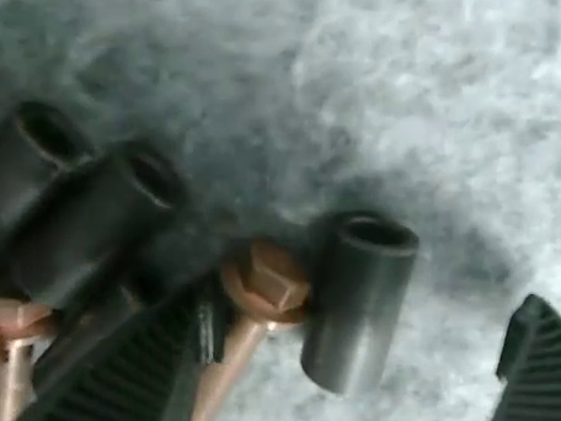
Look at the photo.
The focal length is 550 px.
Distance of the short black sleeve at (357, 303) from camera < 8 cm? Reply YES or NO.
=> NO
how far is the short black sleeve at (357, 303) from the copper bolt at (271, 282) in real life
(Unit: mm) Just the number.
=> 17
